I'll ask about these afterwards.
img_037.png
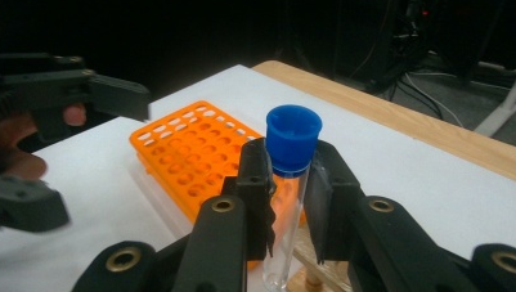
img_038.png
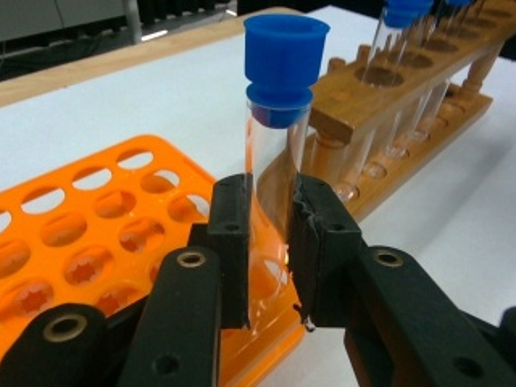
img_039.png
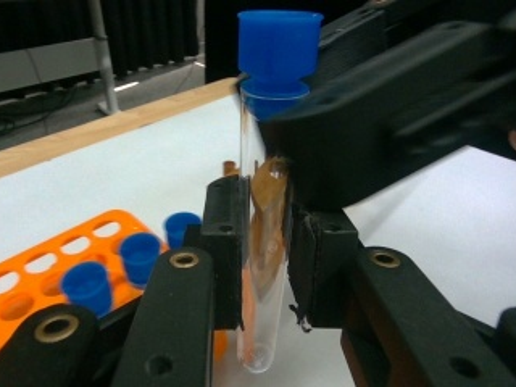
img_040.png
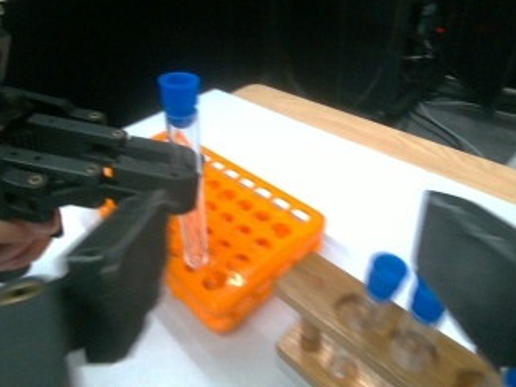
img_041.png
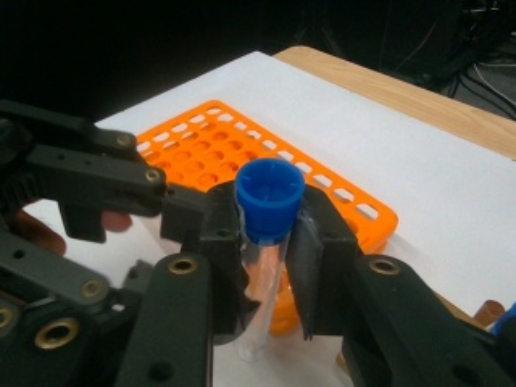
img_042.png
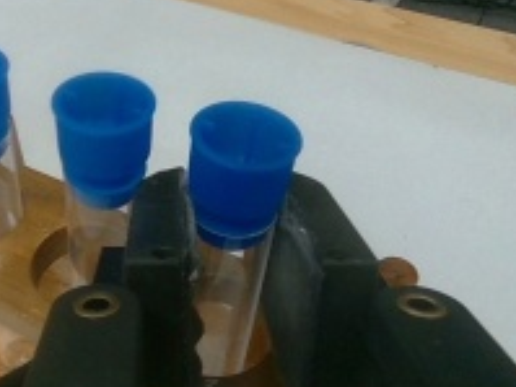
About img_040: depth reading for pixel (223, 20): 141.7 cm
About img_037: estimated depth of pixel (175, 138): 35.9 cm
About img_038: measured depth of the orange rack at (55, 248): 12.7 cm
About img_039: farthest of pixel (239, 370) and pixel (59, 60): pixel (59, 60)
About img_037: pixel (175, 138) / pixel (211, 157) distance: 6.8 cm
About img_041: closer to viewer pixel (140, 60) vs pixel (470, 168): pixel (470, 168)
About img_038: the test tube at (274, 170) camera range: 7.7 cm
